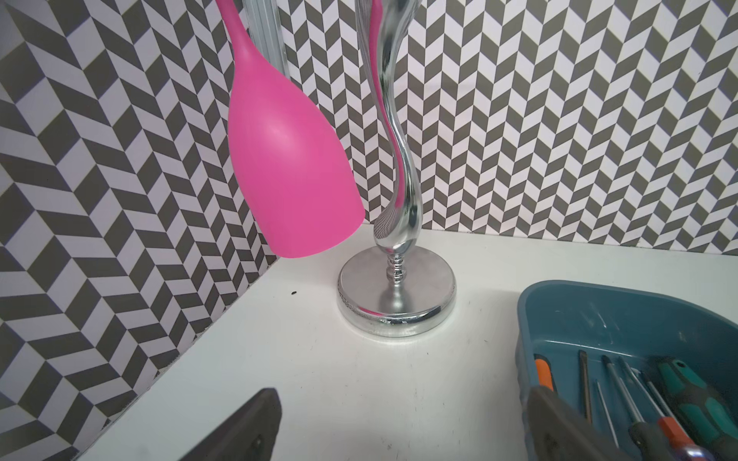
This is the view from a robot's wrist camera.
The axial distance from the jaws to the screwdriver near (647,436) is 0.04 m.
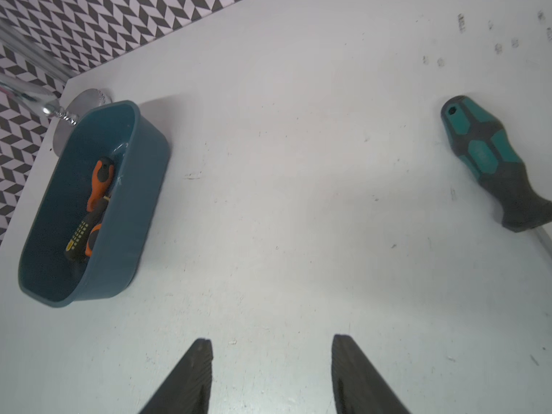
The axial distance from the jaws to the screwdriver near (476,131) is 0.11 m.
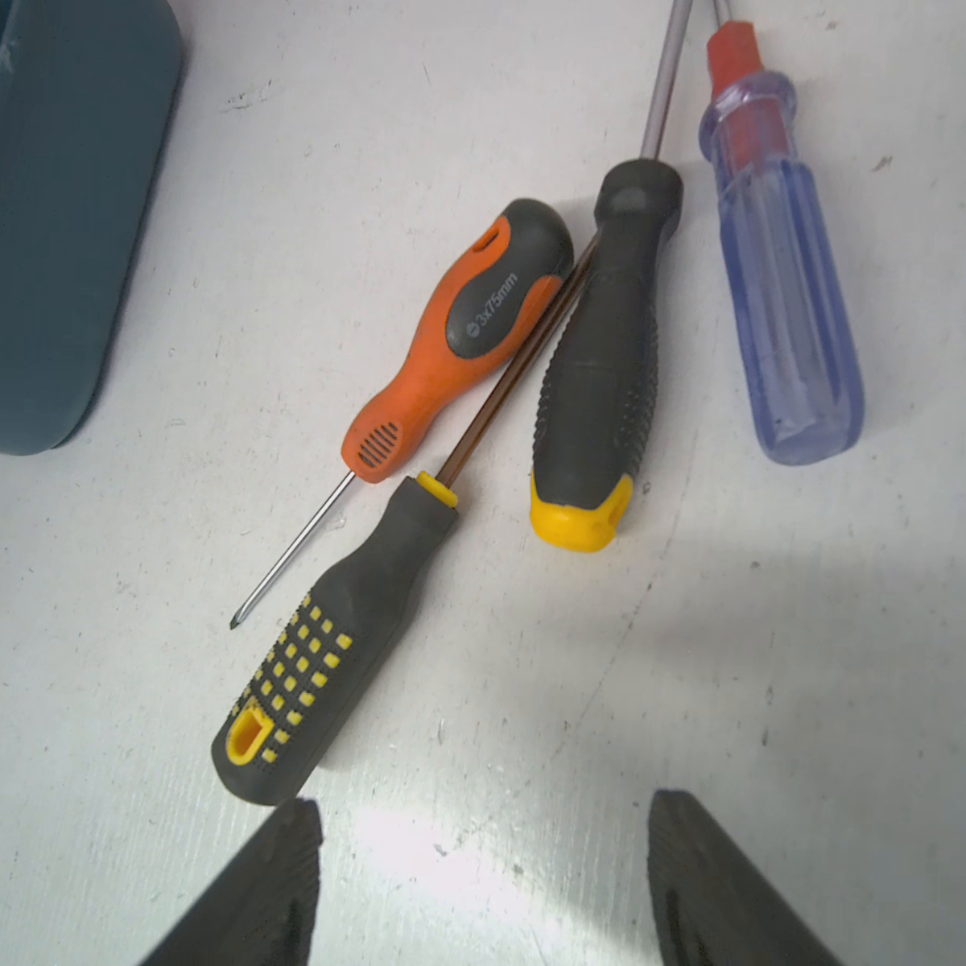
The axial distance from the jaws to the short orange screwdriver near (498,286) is 0.08 m.
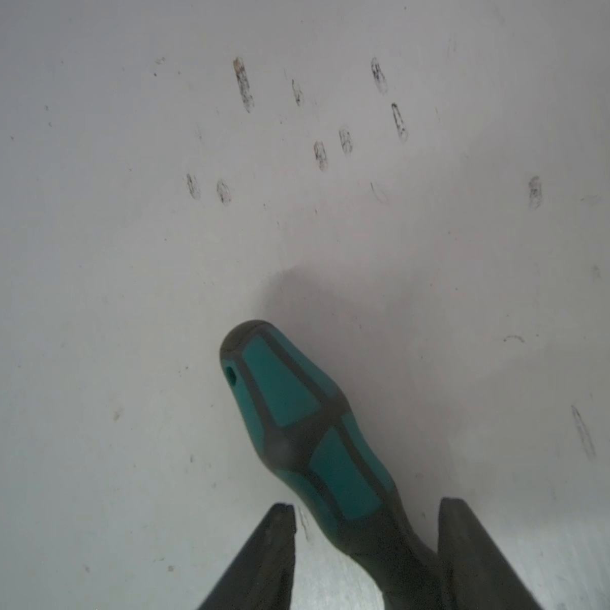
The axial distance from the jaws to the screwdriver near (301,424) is 0.01 m.
